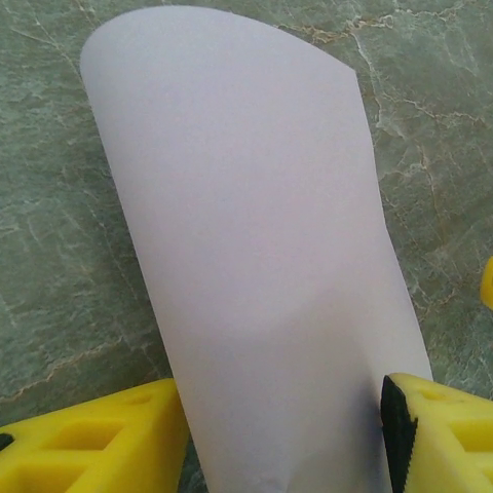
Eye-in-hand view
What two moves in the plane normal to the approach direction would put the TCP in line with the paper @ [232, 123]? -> left by 0.4 inches and up by 2.3 inches
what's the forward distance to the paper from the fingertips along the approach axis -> around 0.5 inches
